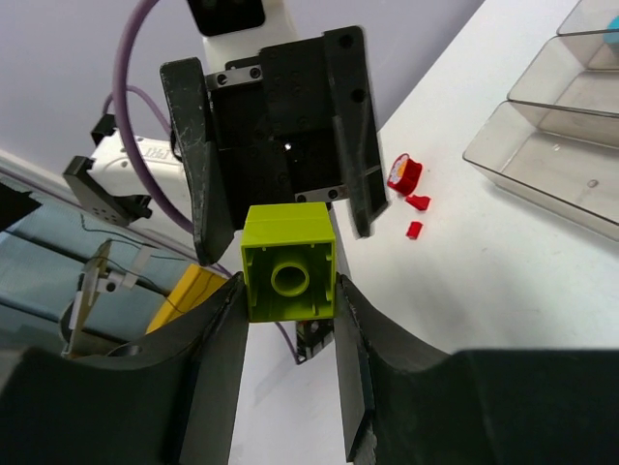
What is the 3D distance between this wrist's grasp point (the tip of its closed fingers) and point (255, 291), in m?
0.017

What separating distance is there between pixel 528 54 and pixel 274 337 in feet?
2.132

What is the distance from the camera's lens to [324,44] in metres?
0.200

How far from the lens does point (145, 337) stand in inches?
3.33

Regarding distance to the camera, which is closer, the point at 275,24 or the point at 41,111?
the point at 275,24

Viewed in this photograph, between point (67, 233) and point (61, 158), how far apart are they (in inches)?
121.19

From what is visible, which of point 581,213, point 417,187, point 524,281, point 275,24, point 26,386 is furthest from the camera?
point 417,187

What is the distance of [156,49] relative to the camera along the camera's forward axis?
725 mm

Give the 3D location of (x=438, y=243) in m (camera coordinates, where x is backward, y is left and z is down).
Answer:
(-0.501, -0.170, 0.007)

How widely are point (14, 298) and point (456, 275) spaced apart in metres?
4.364

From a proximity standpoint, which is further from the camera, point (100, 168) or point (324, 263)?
point (100, 168)

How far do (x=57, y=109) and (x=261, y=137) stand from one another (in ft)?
2.498

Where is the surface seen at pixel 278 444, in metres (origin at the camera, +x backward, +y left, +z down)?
(-0.594, 0.050, 0.325)

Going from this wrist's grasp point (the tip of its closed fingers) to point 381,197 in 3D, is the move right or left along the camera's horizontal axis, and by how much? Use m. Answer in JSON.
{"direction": "right", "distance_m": 0.047}

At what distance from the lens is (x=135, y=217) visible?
51.2 centimetres

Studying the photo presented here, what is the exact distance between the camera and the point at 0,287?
3508mm

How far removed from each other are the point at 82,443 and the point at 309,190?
205 millimetres

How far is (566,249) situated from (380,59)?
572 mm

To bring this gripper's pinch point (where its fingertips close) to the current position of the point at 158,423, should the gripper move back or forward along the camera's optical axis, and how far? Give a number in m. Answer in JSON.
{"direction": "back", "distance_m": 0.089}

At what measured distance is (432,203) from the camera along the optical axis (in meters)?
0.548

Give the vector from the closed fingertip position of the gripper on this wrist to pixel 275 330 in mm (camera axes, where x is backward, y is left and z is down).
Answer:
(-648, 67, 178)

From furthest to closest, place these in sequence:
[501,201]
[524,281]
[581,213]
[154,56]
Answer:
[154,56]
[501,201]
[524,281]
[581,213]

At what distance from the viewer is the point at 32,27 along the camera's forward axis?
2.262 feet

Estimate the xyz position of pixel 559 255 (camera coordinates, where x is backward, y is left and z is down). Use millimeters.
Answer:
(-355, -236, 16)

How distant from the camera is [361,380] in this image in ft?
0.262

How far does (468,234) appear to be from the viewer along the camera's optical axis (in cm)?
46.3

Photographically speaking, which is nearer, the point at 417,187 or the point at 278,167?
the point at 278,167
